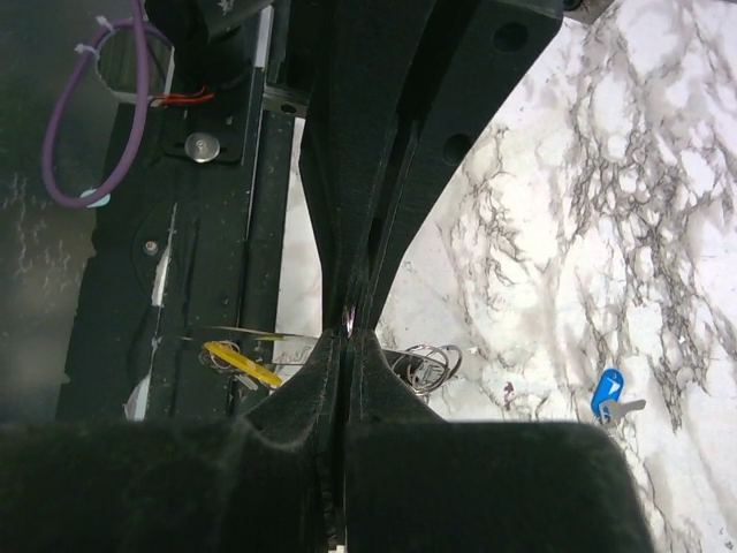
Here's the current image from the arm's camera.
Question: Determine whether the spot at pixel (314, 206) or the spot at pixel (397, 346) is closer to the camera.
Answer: the spot at pixel (314, 206)

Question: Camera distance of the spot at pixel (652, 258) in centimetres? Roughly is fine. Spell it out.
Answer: forty-seven centimetres

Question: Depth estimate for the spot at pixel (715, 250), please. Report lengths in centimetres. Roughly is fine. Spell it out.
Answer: forty-nine centimetres

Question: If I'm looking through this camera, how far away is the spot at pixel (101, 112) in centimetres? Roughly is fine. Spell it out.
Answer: forty centimetres

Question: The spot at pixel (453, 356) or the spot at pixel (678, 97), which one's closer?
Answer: the spot at pixel (453, 356)

